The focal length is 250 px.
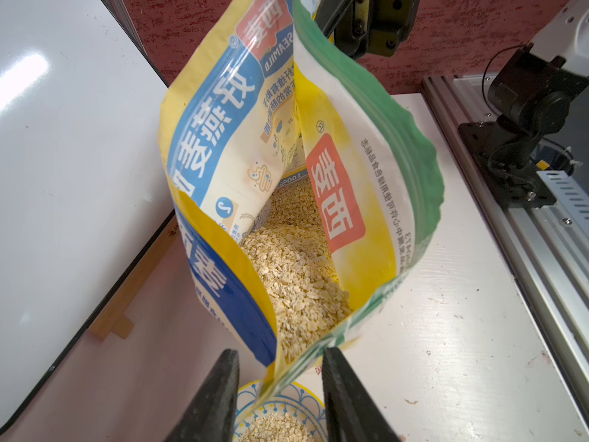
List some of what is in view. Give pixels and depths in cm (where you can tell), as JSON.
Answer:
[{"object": "breakfast bowl", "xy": [309, 402], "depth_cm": 21.9}, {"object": "oats", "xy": [296, 275]}]

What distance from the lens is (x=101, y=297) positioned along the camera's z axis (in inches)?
11.11

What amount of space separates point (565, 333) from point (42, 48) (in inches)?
25.18

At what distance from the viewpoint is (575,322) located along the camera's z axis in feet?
0.95

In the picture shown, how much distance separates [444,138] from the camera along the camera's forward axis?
0.52 m

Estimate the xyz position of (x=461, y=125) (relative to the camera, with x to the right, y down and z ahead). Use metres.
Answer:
(0.322, -0.174, 0.501)

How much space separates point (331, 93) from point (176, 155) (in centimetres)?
8.4

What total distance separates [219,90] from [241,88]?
0.01 m

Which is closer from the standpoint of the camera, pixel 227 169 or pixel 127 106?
pixel 227 169

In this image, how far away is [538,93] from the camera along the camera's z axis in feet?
1.05

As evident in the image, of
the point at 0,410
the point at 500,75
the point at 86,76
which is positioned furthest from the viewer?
the point at 500,75

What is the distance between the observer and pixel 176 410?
0.854 feet

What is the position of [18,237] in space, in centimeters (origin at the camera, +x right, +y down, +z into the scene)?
(-27.4, 1.5, 23.0)

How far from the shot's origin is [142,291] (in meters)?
0.35

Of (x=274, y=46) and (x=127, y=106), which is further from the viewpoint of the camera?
(x=127, y=106)

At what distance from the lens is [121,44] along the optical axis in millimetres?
324

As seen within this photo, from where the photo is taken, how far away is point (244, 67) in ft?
0.47

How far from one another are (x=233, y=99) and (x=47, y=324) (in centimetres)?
29.1
